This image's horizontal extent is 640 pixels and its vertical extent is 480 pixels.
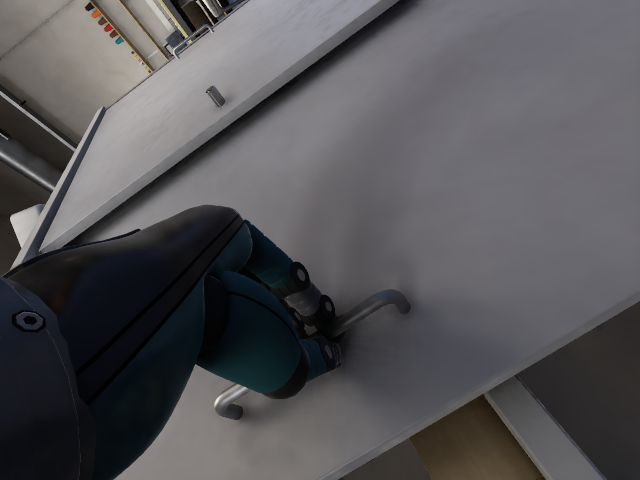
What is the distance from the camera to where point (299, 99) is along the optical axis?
0.415 meters

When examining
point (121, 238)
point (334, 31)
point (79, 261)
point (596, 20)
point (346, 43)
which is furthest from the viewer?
point (346, 43)

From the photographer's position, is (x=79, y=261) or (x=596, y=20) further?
(x=596, y=20)

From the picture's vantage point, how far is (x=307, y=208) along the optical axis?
0.901 feet

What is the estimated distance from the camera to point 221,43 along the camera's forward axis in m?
0.714

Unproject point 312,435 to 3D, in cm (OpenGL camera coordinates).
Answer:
(-0.4, -10.3, -16.4)

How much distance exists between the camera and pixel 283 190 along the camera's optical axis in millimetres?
308

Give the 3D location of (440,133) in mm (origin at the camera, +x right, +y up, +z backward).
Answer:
(98, 86, -252)

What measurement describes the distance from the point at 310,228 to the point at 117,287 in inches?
7.87

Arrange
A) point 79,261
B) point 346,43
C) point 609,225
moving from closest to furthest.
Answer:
point 79,261
point 609,225
point 346,43

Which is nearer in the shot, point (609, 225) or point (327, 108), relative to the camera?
point (609, 225)

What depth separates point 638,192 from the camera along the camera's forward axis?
15.9cm

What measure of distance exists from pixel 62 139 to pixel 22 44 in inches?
59.83

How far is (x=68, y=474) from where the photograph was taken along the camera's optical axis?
0.042 meters

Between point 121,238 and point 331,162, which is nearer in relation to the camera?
point 121,238

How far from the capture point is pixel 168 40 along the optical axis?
17.496 ft

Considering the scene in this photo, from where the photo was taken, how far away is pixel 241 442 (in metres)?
0.179

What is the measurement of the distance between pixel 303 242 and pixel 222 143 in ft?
0.898

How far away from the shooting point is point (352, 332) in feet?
0.614

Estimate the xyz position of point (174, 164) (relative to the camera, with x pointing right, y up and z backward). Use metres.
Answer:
(-0.208, 0.108, -0.444)

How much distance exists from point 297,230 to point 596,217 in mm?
192

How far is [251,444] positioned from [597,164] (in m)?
0.253

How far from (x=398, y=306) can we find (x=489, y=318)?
45mm
